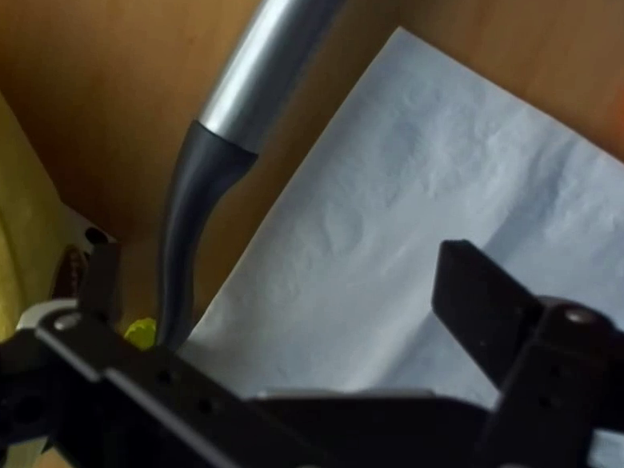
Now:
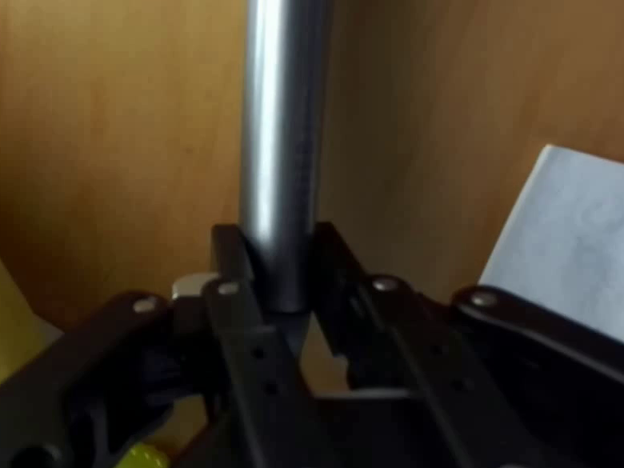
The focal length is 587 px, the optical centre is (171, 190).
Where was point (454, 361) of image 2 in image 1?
on the gripper
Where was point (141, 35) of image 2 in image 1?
out of view
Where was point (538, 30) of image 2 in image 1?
out of view
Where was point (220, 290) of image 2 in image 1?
on the gripper
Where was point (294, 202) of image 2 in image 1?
[282, 74]
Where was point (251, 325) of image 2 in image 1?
on the gripper
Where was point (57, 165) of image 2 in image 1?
[75, 50]
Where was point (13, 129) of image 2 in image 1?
[37, 15]
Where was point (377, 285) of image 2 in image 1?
on the gripper
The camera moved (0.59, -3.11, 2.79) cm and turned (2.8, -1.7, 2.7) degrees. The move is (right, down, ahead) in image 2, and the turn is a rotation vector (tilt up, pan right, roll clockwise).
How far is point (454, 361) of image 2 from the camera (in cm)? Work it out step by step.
Same point in image 1: it moves with the camera, so can't triangulate
Estimated depth ≈ 9.4 cm
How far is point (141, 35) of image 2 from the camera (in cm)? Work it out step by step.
Same point in image 1: out of view, so can't triangulate
Estimated depth ≈ 17.1 cm
